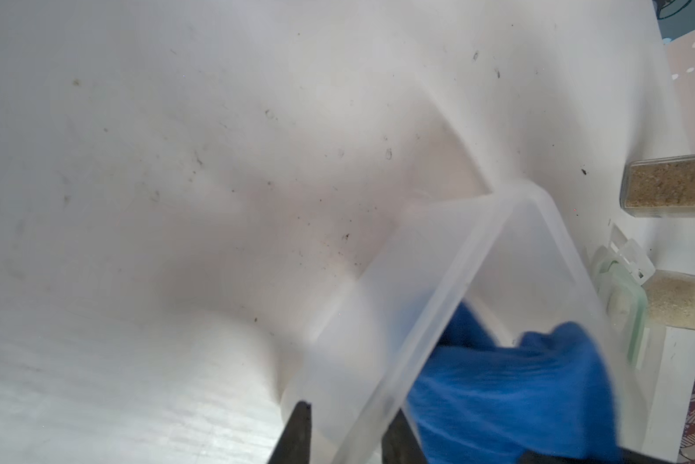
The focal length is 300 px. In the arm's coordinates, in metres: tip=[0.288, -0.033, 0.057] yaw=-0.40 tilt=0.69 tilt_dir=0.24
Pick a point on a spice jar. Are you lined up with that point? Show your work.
Spice jar: pixel (661, 187)
Going straight down, the gripper lands at: (286, 356)
Gap right in the image ≈ 0.380 m
Gap up in the image ≈ 0.084 m
Image right, in the arm's axes = (cos(yaw), sin(yaw)) = (cos(-0.40), sin(-0.40)) = (0.921, -0.389)
Image up, in the arm's axes = (-sin(yaw), cos(yaw)) = (0.389, 0.921)
Move = gap right × image right + gap up × image up = 0.380 × (0.921, -0.389) + 0.084 × (0.389, 0.921) = (0.383, -0.070) m
Goal = tip + move = (0.288, -0.033) + (0.383, -0.070) = (0.671, -0.103) m
Length of the move = √(0.383² + (-0.070)²) = 0.389 m
Lined up (within 0.02 m)? 0.389 ≥ 0.02, so no
